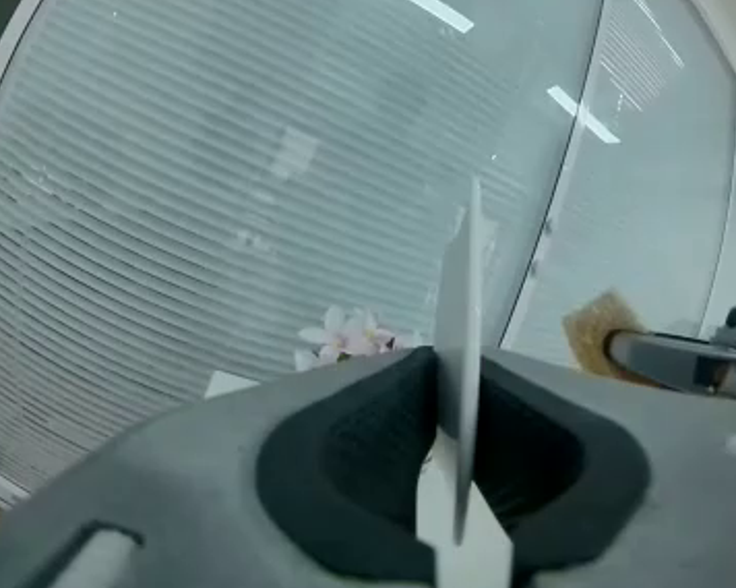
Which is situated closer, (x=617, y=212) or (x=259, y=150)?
(x=259, y=150)

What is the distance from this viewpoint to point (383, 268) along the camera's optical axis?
21.35 inches

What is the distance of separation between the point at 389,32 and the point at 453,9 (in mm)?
146

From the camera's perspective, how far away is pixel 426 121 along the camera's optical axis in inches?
18.52

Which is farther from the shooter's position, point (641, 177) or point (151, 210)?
point (641, 177)

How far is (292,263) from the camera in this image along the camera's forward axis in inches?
20.16

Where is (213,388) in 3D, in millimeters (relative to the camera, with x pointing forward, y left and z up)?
(443, 213, -135)

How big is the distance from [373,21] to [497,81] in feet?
0.865

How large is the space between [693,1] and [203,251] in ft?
5.968

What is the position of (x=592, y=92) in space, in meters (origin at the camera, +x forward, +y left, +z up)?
(0.493, -0.512, 0.447)

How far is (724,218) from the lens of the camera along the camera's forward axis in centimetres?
76.6

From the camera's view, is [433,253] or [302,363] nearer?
[302,363]

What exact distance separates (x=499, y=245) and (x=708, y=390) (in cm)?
47.0

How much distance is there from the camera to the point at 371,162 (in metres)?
0.480

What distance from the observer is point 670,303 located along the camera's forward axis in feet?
2.518

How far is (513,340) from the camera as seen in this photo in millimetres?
632

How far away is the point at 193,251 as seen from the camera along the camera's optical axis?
477 mm

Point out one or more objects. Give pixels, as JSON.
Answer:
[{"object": "plate", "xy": [457, 297]}]
